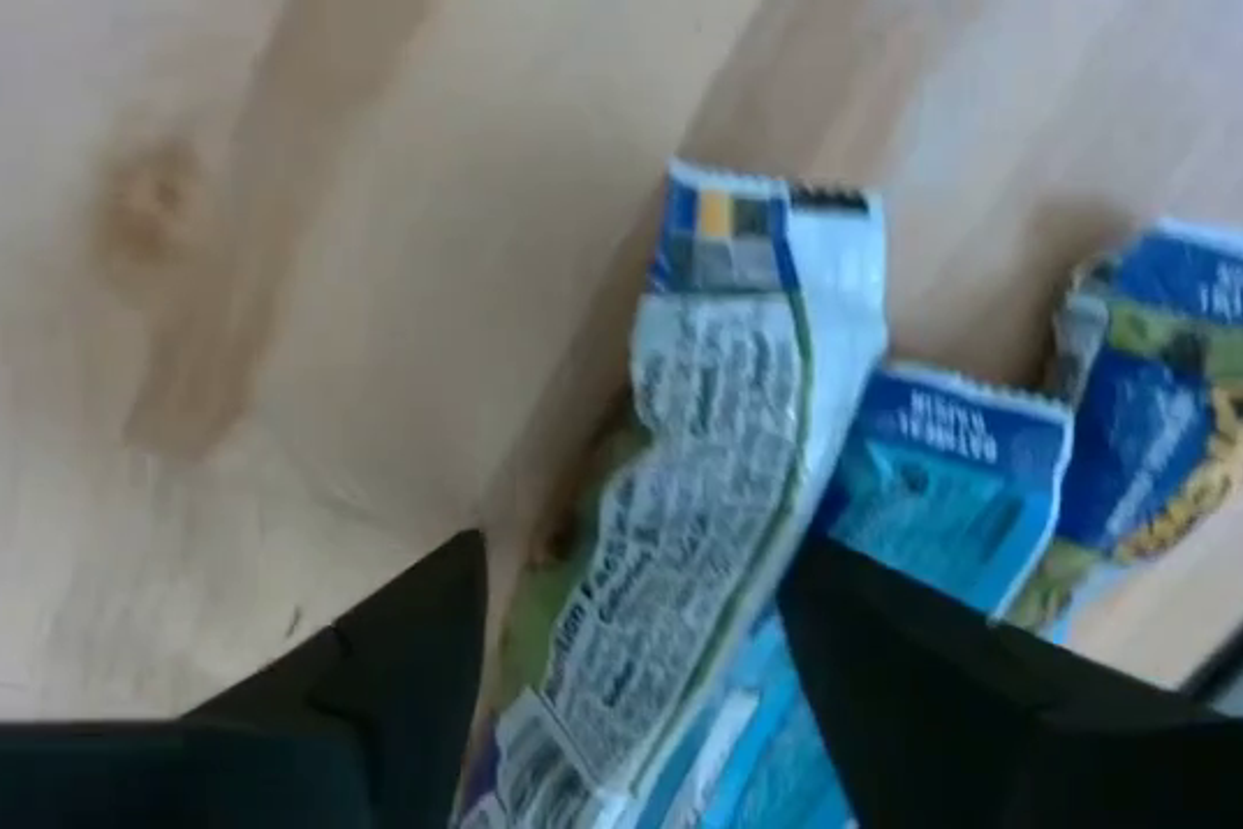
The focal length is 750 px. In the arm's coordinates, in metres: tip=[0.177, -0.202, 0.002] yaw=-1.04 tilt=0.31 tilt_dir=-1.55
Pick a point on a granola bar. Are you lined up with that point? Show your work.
Granola bar: at (716, 459)
Going straight down, the gripper lands at: (629, 550)
Offset right in the image ≈ 0.005 m
Offset up in the image ≈ 0.023 m
Image right, in the arm's axes = (cos(yaw), sin(yaw)) = (cos(-1.04), sin(-1.04)) = (0.506, -0.862)
Image up, in the arm's axes = (-sin(yaw), cos(yaw)) = (0.862, 0.506)
Move = offset right × image right + offset up × image up = 0.005 × (0.506, -0.862) + 0.023 × (0.862, 0.506) = (0.022, 0.007) m
New position = tip + move = (0.177, -0.202) + (0.022, 0.007) = (0.199, -0.195) m
Length of the move = √(0.022² + 0.007²) = 0.023 m
Lined up (within 0.02 m)? 0.023 ≥ 0.02, so no
